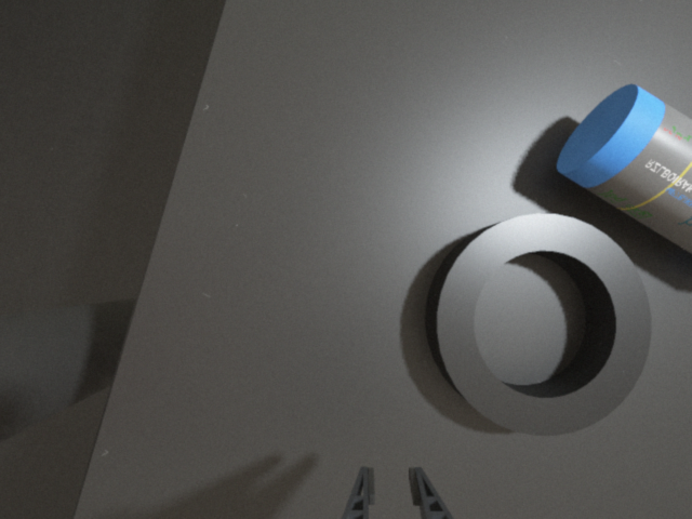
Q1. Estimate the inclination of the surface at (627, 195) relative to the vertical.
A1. 15 deg

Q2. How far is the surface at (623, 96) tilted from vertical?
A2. 0 deg

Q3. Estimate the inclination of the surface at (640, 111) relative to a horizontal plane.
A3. 4 deg

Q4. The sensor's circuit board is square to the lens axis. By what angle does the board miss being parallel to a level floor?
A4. 4 deg

